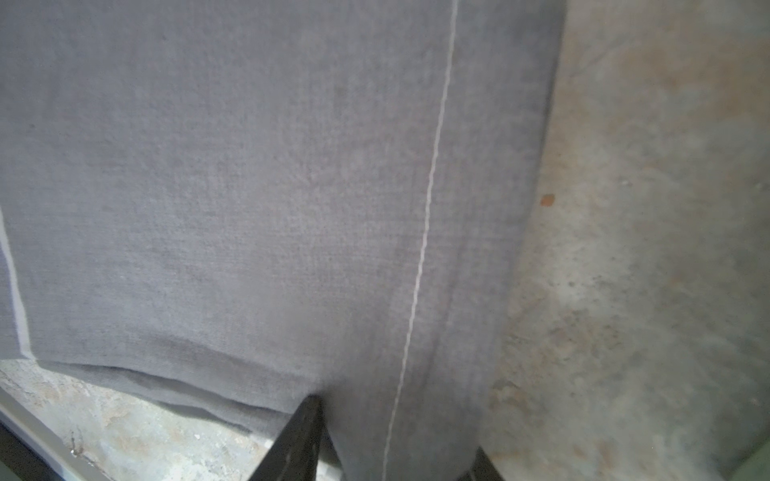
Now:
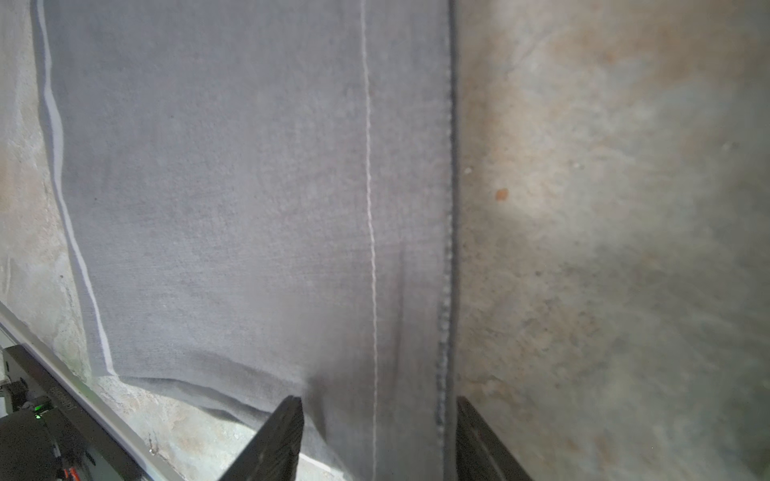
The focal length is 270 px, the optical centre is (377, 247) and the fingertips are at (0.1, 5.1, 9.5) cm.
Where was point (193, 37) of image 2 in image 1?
out of view
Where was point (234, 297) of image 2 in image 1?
[223, 275]
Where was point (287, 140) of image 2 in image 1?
[334, 95]
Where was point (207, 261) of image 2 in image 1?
[194, 228]
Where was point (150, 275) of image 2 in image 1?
[107, 237]
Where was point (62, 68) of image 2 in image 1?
out of view
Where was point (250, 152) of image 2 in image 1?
[277, 102]
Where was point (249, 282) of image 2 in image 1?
[248, 259]
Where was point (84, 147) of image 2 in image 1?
[17, 54]
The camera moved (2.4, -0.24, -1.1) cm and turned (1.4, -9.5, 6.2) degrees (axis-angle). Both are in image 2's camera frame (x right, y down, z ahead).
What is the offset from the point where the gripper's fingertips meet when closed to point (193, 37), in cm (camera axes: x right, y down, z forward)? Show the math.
Same point in image 1: out of view, so can't triangulate
Depth ≈ 9.4 cm
Right of the camera ≈ -6.4 cm
Down from the camera ≈ -6.9 cm
Offset = (right, down, depth) − fingertips = (-6.4, -6.9, 9.4) − (0.1, 5.1, 9.5) = (-6.5, -12.0, -0.1) cm
Between the fingers? no
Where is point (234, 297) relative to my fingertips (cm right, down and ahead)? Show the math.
Same point in image 1: (223, 275)
Lens distortion: small
Without the rotation = (223, 275) rotated by (-1.4, 9.5, -6.2) degrees = (281, 292)
Parallax in x = 281 − 234 = 47 px
Pixels from centre = 281 − 377 = -96 px
Depth = (focal length × move right − pixels from centre × move ahead) ÷ parallax = (270 × 2.4 − (-96) × (-1.1)) ÷ 47 = (648 − 105.6) ÷ 47 = 542.4 ÷ 47 = 11.5 cm
Right of the camera = (x − centre x) × depth ÷ focal length = (234 − 377) × 11.5 ÷ 270 = -6.1 cm
Down from the camera = (y − centre y) × depth ÷ focal length = (297 − 247) × 11.5 ÷ 270 = 2.1 cm
Offset = (right, down, depth) − fingertips = (-6.1, 2.1, 11.5) − (0.1, 5.1, 9.5) = (-6.2, -3.0, 2.0) cm
Between the fingers? no
